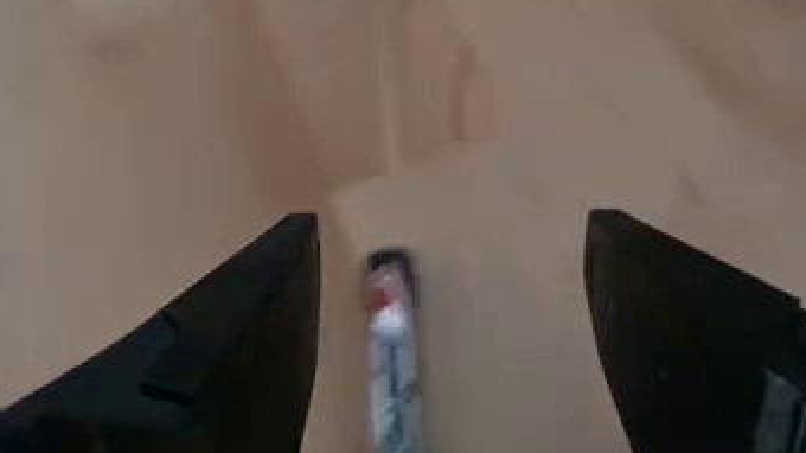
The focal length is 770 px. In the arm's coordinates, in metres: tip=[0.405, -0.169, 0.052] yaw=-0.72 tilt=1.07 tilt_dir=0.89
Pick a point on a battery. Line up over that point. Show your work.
Battery: pixel (389, 378)
Spot straight below the gripper: (440, 379)
Error right in the image ≈ -0.009 m
Error up in the image ≈ -0.002 m
Image right, in the arm's axes = (cos(yaw), sin(yaw)) = (cos(-0.72), sin(-0.72)) = (0.752, -0.659)
Image up, in the arm's axes = (-sin(yaw), cos(yaw)) = (0.659, 0.752)
Move = error right × image right + error up × image up = -0.009 × (0.752, -0.659) + (-0.002) × (0.659, 0.752) = (-0.008, 0.004) m
New position = tip + move = (0.405, -0.169) + (-0.008, 0.004) = (0.397, -0.165) m
Length of the move = √((-0.008)² + 0.004²) = 0.009 m
Lined up before moving (within 0.02 m)? 0.009 < 0.02, so yes
